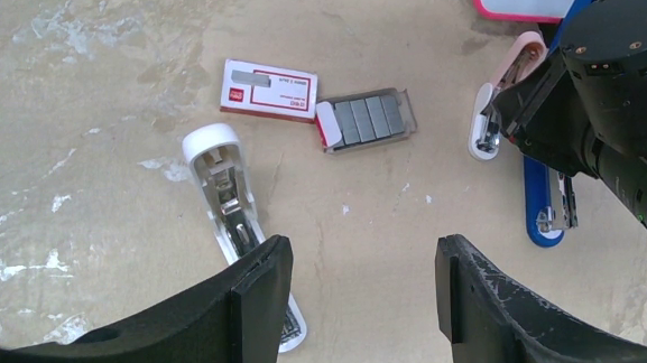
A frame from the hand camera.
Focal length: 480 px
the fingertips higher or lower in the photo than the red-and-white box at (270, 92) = lower
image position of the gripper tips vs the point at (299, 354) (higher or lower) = higher
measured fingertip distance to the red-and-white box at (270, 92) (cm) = 24
